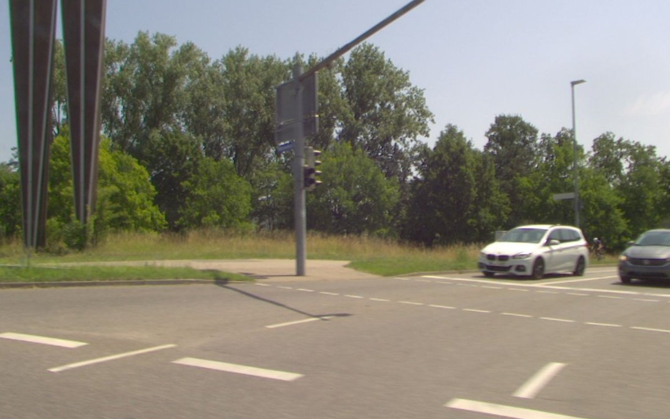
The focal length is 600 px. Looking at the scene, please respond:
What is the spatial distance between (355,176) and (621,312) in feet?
175

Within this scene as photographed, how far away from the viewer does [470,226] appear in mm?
65055

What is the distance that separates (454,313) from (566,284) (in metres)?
7.28

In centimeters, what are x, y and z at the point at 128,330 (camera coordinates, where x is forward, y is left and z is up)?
(782, 269, -152)

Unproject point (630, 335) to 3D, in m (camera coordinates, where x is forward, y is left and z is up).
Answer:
(7.74, -3.87, -1.59)

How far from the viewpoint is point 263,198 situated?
224 feet

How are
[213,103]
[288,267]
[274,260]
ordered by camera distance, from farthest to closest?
1. [213,103]
2. [274,260]
3. [288,267]

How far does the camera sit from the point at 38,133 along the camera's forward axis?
25.3 metres

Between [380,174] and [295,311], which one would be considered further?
[380,174]

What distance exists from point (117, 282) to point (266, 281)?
3395 mm

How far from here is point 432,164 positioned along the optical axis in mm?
65696

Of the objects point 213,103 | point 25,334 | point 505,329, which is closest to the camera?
point 25,334

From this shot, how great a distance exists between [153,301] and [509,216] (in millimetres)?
70637

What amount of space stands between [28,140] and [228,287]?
16616mm

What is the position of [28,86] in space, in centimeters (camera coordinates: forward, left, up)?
(2548, 1292, 497)

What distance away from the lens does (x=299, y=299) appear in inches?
439

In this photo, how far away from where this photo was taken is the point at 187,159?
230 feet

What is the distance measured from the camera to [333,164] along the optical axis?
60.7 m

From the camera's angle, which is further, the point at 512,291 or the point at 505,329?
the point at 512,291

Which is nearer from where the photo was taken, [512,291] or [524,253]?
[512,291]

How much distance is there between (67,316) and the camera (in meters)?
8.90

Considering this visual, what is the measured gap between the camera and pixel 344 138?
259ft

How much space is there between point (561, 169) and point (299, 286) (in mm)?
58817
